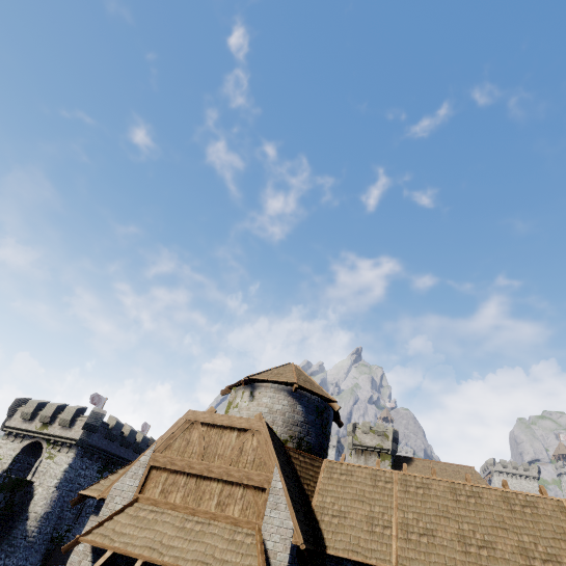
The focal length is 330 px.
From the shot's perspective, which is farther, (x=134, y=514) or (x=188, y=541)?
(x=134, y=514)

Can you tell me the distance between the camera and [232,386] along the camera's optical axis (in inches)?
685

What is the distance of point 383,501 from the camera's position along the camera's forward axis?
1199 cm

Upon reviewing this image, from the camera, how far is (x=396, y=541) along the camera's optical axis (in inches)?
413

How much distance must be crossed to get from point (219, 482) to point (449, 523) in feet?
26.6

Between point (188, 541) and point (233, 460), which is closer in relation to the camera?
point (188, 541)

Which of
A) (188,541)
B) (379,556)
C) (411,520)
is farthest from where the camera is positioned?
(411,520)

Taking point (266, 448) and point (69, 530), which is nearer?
point (266, 448)

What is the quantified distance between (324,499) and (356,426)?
43.8 m

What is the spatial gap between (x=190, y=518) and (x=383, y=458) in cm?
4720

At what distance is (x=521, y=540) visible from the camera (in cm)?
1009

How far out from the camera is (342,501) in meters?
12.2

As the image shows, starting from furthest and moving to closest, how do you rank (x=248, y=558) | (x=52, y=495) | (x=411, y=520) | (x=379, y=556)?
1. (x=52, y=495)
2. (x=411, y=520)
3. (x=379, y=556)
4. (x=248, y=558)

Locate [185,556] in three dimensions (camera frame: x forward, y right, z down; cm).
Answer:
(884, -262, 760)

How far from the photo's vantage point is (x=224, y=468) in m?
10.7

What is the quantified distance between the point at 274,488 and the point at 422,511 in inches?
232

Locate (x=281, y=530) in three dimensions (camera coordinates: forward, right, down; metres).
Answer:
(9.14, 0.00, 7.22)

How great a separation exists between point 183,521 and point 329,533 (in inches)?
198

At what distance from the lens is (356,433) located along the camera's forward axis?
168ft

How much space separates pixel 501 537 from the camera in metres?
10.3

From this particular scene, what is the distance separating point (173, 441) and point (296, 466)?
4982 mm

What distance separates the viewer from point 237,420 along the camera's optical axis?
459 inches

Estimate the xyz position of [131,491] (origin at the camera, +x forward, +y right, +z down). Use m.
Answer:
(10.90, -4.93, 7.07)
